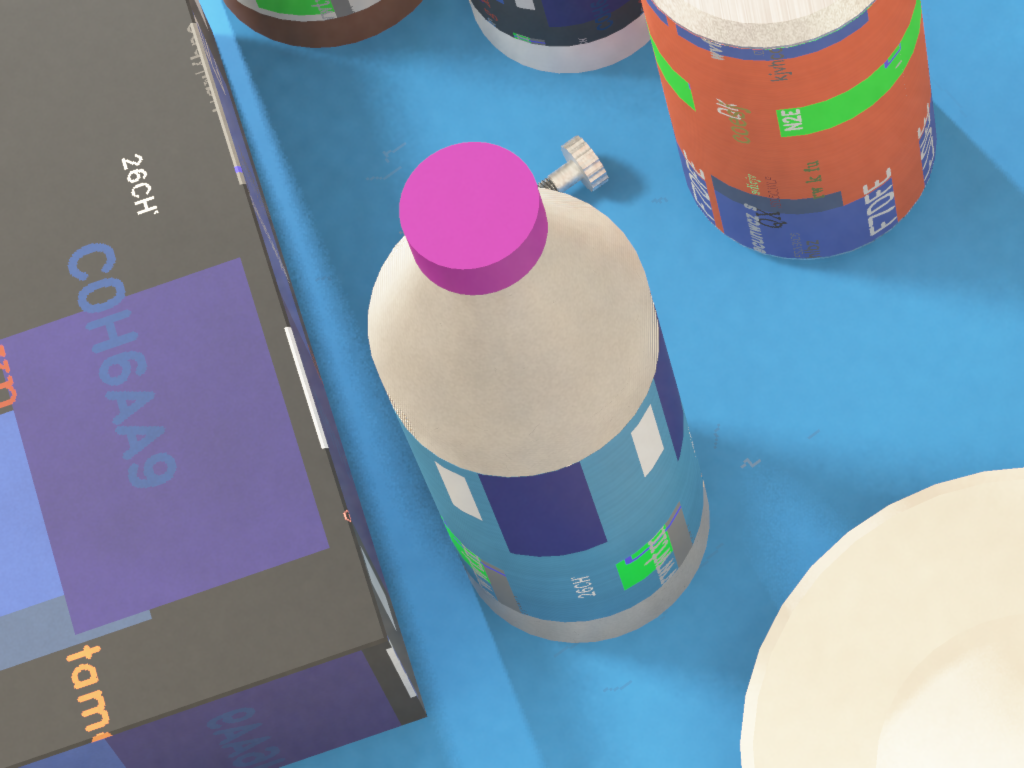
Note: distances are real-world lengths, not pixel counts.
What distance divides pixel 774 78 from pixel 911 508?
0.114 m

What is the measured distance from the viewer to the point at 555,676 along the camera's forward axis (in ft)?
3.304

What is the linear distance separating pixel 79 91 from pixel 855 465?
21.8 cm

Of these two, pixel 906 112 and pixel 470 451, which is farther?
pixel 906 112

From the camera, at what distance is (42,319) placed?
1005mm

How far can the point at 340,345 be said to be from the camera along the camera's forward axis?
41.45 inches

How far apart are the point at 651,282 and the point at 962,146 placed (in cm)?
8.8

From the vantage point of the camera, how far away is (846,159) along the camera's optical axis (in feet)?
3.255

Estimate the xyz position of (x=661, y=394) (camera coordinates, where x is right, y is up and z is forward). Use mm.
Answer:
(34, -2, 928)

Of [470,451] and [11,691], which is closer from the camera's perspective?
[470,451]

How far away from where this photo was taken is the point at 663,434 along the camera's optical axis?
940 mm

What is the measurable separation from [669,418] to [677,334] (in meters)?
0.101

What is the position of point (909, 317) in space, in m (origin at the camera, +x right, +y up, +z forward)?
(0.101, 0.017, 1.032)

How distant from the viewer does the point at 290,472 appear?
3.209 ft

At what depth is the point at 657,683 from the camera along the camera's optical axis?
39.46 inches

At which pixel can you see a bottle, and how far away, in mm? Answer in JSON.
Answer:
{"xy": [538, 398], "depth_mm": 888}

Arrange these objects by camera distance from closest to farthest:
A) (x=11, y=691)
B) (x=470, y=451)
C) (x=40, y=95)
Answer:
(x=470, y=451)
(x=11, y=691)
(x=40, y=95)

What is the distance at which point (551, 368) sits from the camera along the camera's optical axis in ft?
2.902
